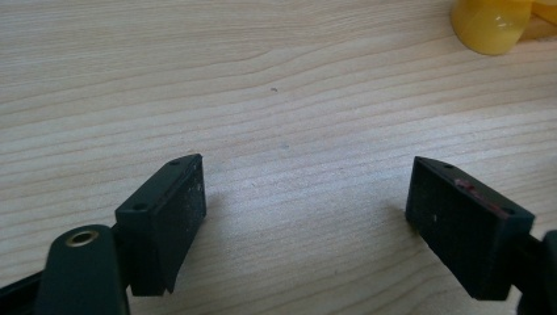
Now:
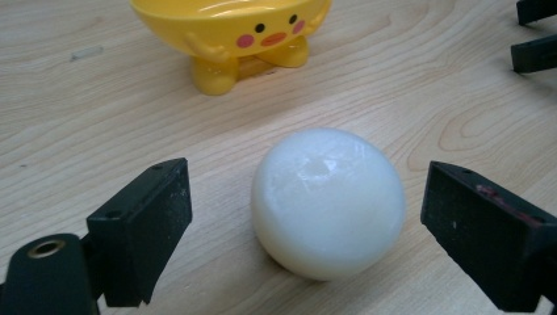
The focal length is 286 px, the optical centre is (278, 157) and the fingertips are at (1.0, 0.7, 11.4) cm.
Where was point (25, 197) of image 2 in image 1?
[280, 125]
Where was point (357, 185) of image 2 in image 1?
out of view
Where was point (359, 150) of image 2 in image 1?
out of view
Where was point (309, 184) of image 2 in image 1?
out of view
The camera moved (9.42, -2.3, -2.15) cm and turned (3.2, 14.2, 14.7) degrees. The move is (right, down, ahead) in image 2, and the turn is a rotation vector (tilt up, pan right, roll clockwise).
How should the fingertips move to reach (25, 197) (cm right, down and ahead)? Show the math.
Match in image 1: (280, 125)
Lens distortion: small
Corrected for the turn = (280, 125) rotated by (-3.2, -14.2, -14.7) degrees = (202, 150)
Parallax in x = 202 − 25 = 177 px
Pixels from centre = 202 − 278 = -76 px
Depth = (focal length × move right − pixels from centre × move ahead) / parallax = (286 × 9.42 − (-76) × (-2.15)) / 177 = (2694.12 − 163.4) / 177 = 2530.72 / 177 = 14.3 cm
Right of the camera ≈ -12.8 cm
Down from the camera ≈ 2.0 cm
Offset = (right, down, depth) − fingertips = (-12.8, 2.0, 14.3) − (1.0, 0.7, 11.4) = (-13.8, 1.3, 2.9) cm
Would closing now pinch that exact spot? no
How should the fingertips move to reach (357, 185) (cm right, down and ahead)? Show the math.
Match in image 1: out of view, so can't triangulate
Estimated depth ≈ 11.4 cm
Right of the camera = (x − centre x) × depth / focal length = (357 − 278) × 11.4 / 286 = 3.1 cm
Down from the camera = (y − centre y) × depth / focal length = (185 − 157) × 11.4 / 286 = 1.1 cm
Offset = (right, down, depth) − fingertips = (3.1, 1.1, 11.4) − (1.0, 0.7, 11.4) = (2.1, 0.4, 0.0) cm
Would closing now pinch that exact spot? maybe
